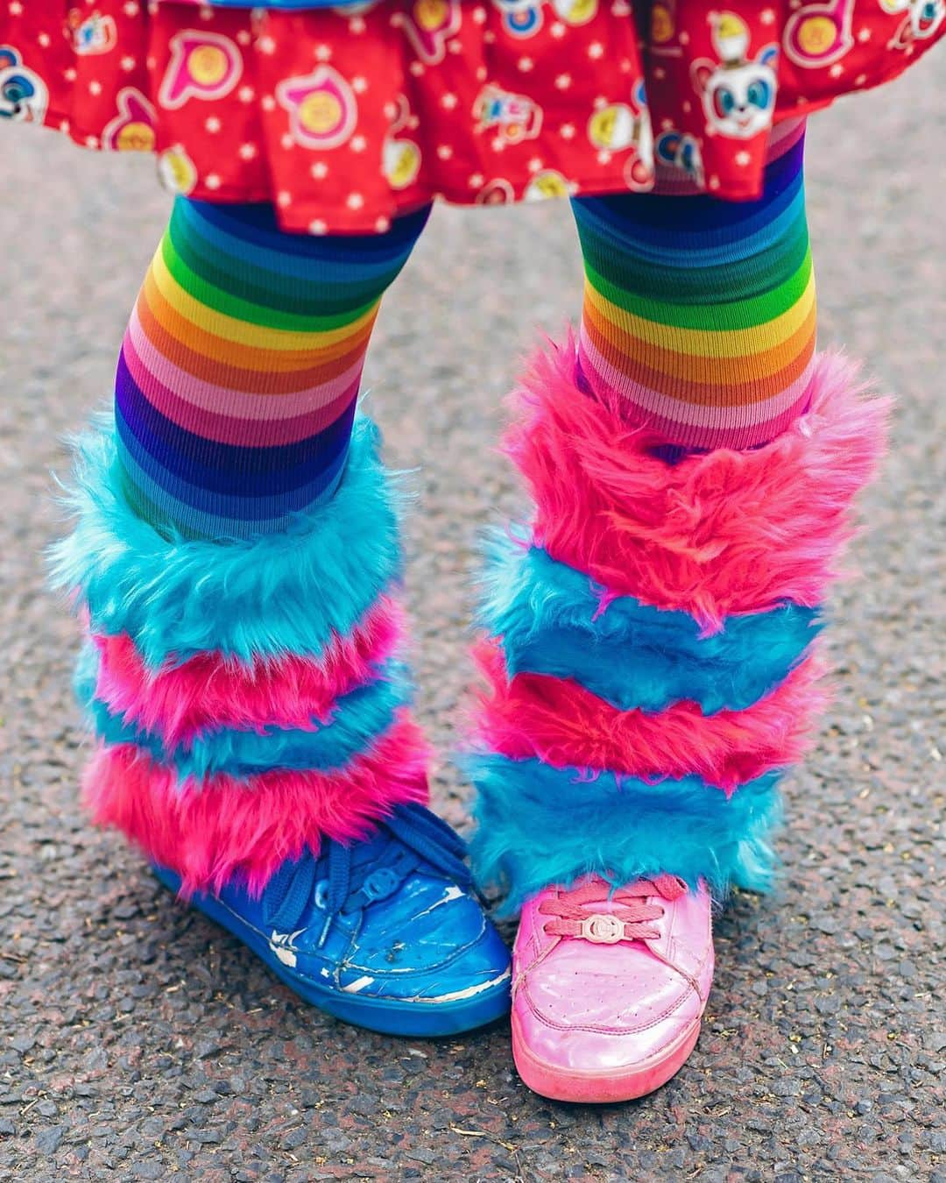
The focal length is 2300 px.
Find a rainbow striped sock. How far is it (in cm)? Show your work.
Location: (247, 368)
Edge pixels: (179, 531), (301, 236)
Span in pixels = sqrt((301 - 179)**2 + (531 - 236)**2) = 319 px
Real span ~ 14.6 cm
Distance = focal length * real span / span in pixels = 2300 * 14.6 / 319 = 105.3 cm
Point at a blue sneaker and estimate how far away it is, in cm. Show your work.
Location: (377, 929)
Edge pixels: (154, 868), (509, 964)
Span in pixels = sqrt((509 - 154)**2 + (964 - 868)**2) = 368 px
Real span ~ 18.5 cm
Distance = focal length * real span / span in pixels = 2300 * 18.5 / 368 = 115.6 cm
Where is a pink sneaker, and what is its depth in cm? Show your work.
Location: (609, 987)
Edge pixels: (553, 1098), (668, 875)
Span in pixels = sqrt((668 - 553)**2 + (1098 - 875)**2) = 251 px
Real span ~ 12.2 cm
Distance = focal length * real span / span in pixels = 2300 * 12.2 / 251 = 111.8 cm
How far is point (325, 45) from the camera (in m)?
0.898
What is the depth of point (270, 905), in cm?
116.3
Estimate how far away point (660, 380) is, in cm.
108.7
